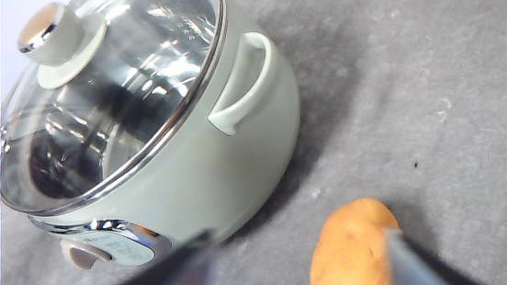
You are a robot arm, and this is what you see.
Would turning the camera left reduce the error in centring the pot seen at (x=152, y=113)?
Yes
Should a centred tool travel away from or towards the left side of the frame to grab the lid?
Towards
